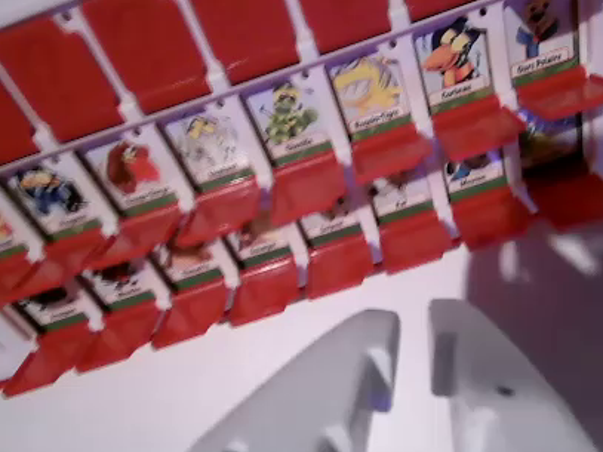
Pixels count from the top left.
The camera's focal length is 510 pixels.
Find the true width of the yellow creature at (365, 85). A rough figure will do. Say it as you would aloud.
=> Two centimetres
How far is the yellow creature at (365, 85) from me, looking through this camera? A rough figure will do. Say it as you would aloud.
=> Nineteen centimetres
